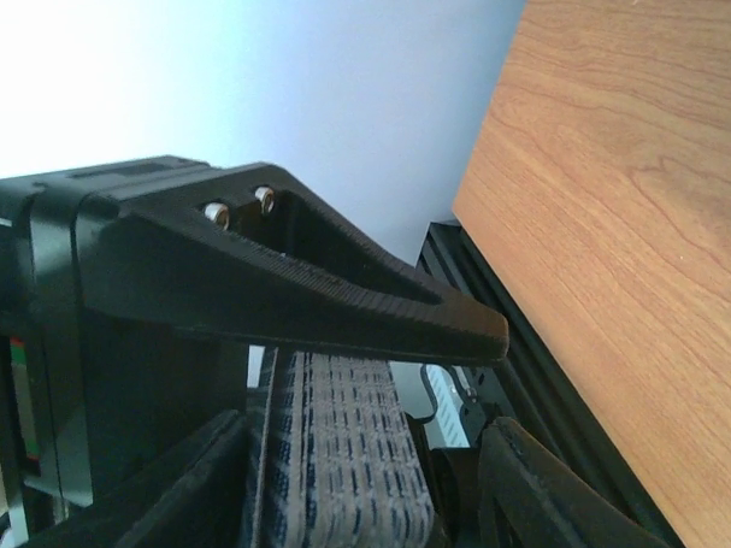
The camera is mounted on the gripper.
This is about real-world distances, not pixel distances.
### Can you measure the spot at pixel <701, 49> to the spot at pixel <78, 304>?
Approximately 271 mm

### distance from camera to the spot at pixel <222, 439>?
Approximately 79 mm

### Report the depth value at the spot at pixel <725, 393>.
Approximately 190 mm

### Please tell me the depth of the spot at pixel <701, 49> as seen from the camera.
Approximately 218 mm

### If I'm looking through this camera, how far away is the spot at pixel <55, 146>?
Approximately 438 mm

